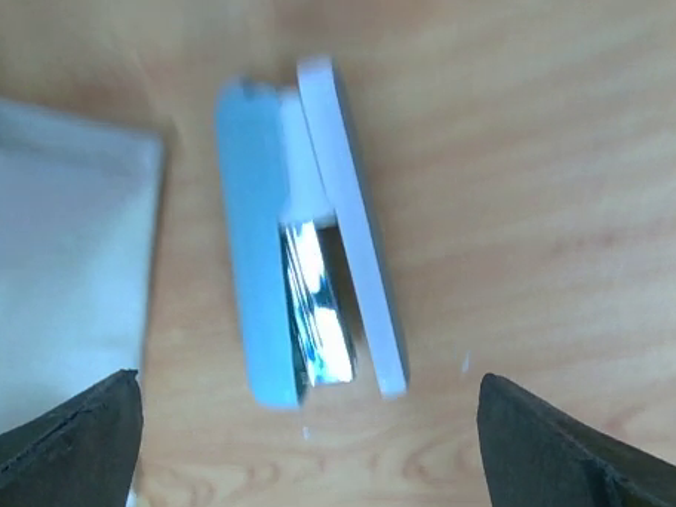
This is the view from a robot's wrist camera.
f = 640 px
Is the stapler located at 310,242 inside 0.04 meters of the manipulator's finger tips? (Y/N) N
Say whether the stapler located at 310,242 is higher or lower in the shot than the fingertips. higher
